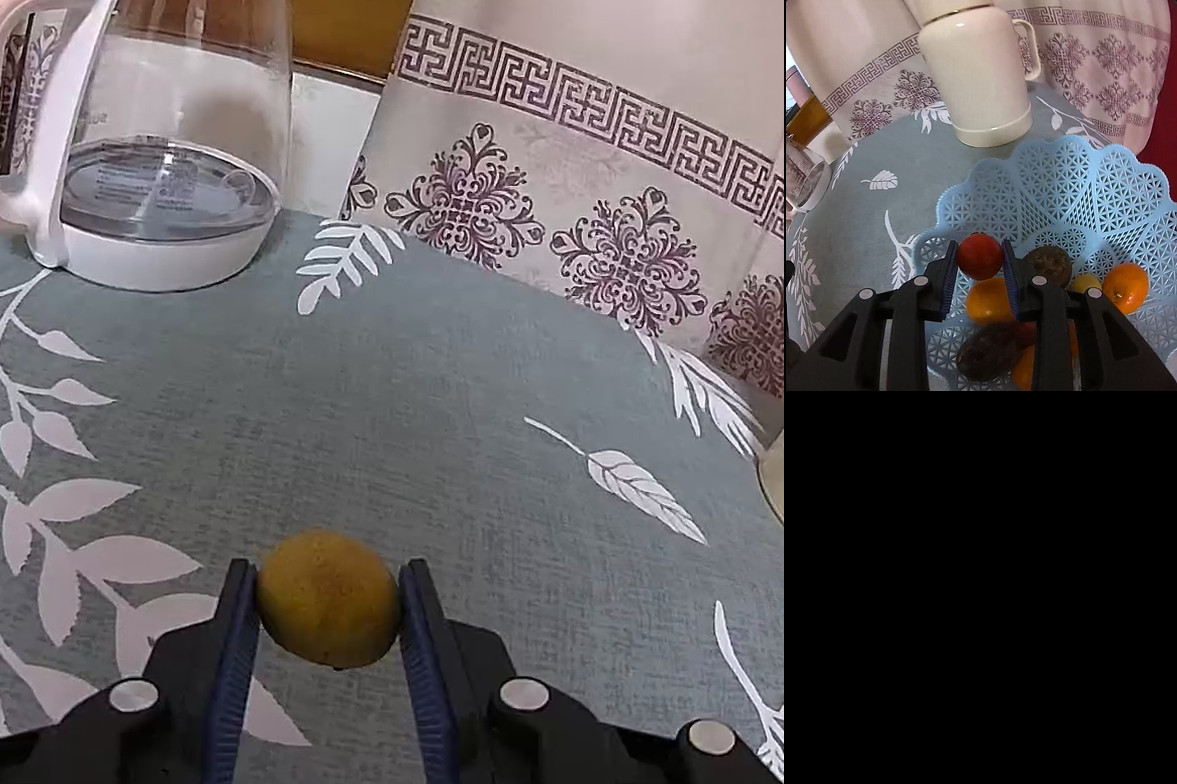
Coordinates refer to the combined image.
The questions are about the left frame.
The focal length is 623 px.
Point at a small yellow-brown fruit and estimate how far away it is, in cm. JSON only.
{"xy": [328, 609], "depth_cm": 11.0}
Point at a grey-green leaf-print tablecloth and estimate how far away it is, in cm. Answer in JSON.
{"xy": [432, 410], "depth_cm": 29.0}
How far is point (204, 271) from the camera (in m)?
0.319
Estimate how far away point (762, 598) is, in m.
0.246
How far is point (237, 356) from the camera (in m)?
0.283
